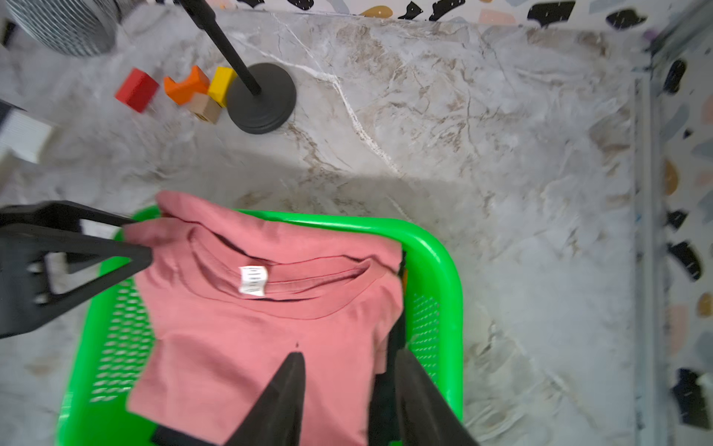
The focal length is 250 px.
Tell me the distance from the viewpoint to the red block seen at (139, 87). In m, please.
0.412 m
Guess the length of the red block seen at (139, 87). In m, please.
0.057 m
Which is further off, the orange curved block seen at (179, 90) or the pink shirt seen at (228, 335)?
The orange curved block
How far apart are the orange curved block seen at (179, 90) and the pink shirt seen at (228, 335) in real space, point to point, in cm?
36.8 cm
